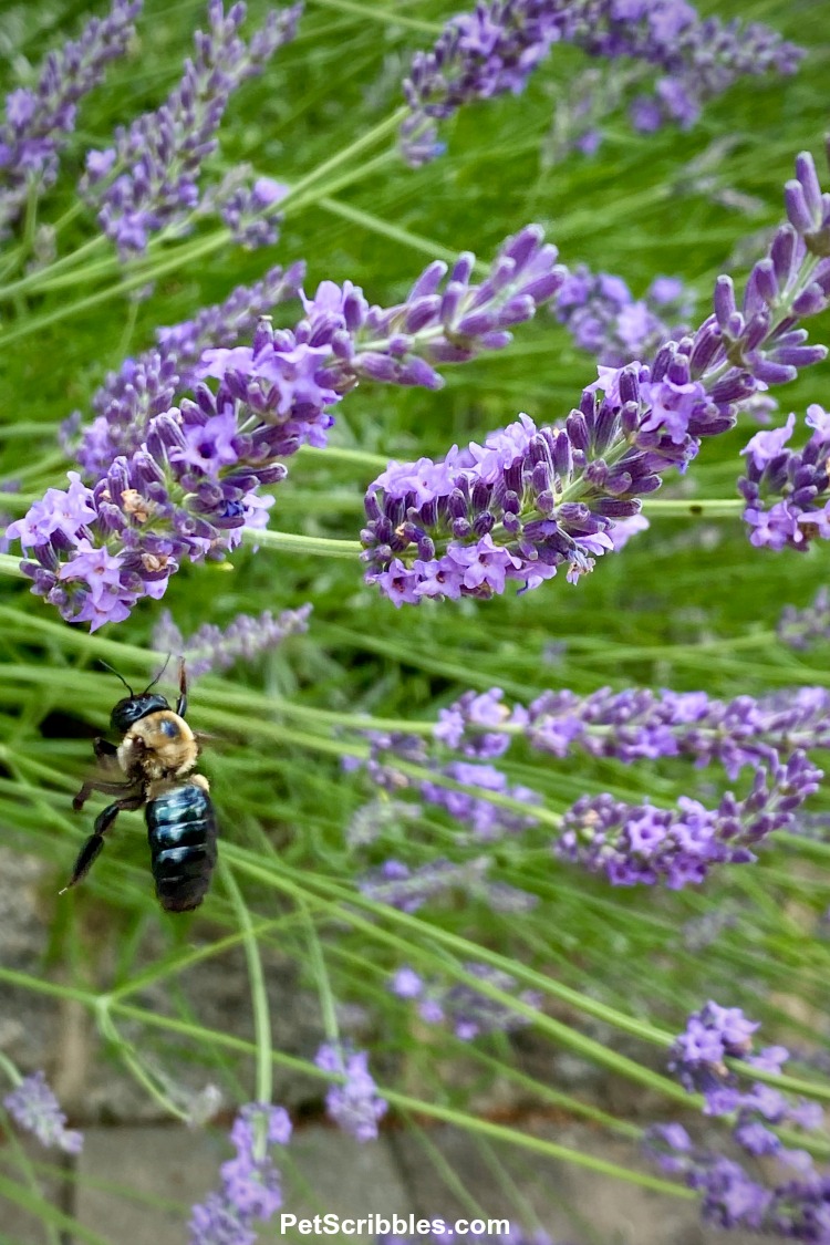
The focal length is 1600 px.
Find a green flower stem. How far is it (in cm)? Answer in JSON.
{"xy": [418, 1103], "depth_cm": 19.2}
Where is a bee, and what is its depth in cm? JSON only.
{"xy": [158, 795], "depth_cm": 16.8}
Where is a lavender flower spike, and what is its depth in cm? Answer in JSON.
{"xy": [683, 829], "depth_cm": 17.1}
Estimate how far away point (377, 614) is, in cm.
24.8
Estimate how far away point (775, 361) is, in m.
0.122
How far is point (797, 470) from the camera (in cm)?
13.7
